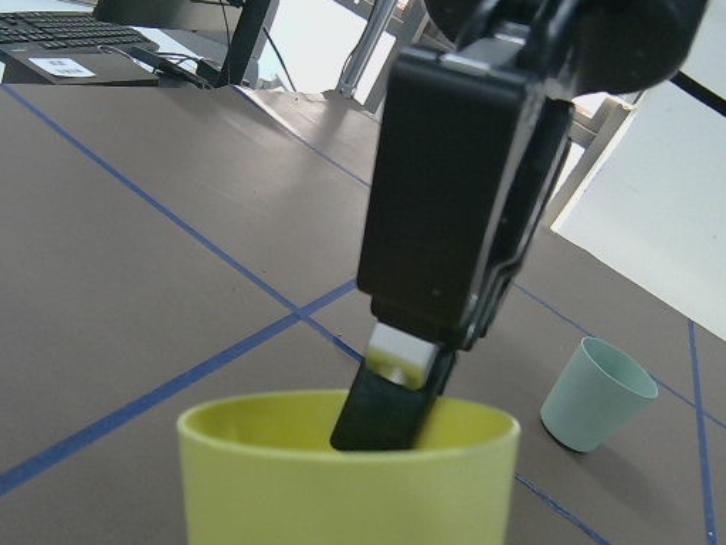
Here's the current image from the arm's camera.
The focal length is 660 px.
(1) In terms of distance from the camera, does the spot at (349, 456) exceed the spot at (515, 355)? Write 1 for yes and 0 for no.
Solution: 0
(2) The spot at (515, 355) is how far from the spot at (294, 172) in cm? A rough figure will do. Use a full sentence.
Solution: The distance of the spot at (294, 172) from the spot at (515, 355) is about 36cm.
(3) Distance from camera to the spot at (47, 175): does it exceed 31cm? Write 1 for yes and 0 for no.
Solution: 1
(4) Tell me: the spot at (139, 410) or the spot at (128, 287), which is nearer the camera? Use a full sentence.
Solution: Out of the spot at (139, 410) and the spot at (128, 287), closest to the camera is the spot at (139, 410).
